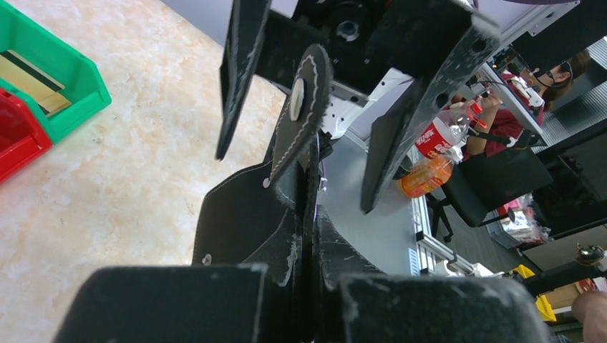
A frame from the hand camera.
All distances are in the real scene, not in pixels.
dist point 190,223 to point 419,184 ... 721 mm
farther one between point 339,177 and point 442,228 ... Point 442,228
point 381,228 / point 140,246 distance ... 595 mm
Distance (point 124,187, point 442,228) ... 2843 mm
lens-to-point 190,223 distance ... 508 mm
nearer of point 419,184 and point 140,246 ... Point 140,246
